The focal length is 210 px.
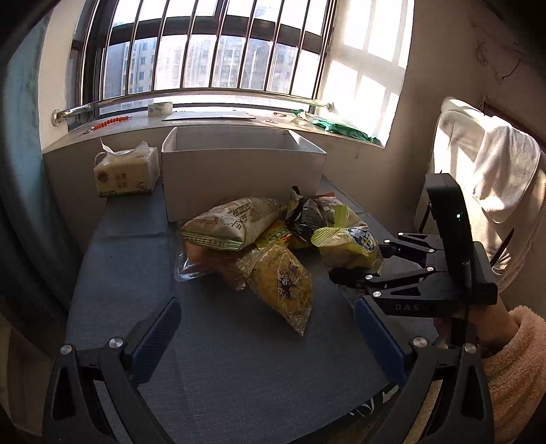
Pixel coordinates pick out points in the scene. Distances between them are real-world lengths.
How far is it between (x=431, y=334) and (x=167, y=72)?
114.5 centimetres

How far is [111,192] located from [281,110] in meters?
0.980

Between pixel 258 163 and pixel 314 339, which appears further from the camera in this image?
pixel 258 163

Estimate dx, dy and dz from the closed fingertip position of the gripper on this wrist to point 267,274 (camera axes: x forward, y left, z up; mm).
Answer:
(80, 1, -3)

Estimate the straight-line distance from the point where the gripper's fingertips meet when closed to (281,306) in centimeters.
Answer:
8.0

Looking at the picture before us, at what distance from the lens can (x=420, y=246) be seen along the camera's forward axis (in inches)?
7.46

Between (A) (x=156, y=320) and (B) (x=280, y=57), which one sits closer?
(A) (x=156, y=320)

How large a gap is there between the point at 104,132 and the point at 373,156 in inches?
35.33

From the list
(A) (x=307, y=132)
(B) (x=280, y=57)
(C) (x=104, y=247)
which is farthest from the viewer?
(B) (x=280, y=57)

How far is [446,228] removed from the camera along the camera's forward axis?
0.372 feet

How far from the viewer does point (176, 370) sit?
0.154 meters

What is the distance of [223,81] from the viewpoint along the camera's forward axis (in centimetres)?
72.4

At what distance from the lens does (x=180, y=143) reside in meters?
0.416

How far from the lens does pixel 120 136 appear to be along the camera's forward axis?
37.6 cm

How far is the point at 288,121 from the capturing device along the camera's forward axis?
2.178 ft

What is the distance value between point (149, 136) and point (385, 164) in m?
0.831

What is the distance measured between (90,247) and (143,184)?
0.568 feet

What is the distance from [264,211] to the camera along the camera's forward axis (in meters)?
0.289

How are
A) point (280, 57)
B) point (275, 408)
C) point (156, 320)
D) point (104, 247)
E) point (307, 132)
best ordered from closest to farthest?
point (156, 320)
point (275, 408)
point (104, 247)
point (307, 132)
point (280, 57)

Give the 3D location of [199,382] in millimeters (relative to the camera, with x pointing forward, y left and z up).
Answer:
(151, 64, -133)

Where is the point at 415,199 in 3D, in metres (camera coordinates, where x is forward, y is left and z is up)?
(0.955, -0.819, 0.206)

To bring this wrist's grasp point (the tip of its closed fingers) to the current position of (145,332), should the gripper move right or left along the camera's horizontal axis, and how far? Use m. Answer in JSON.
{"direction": "left", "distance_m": 0.052}

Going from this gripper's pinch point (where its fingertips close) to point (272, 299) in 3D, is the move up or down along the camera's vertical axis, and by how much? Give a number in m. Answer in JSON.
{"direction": "down", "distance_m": 0.027}

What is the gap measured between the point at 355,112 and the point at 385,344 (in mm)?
996

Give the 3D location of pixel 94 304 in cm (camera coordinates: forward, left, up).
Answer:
(17.7, 21.1, -8.2)

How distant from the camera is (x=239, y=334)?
0.198m

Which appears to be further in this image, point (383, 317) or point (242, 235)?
point (242, 235)
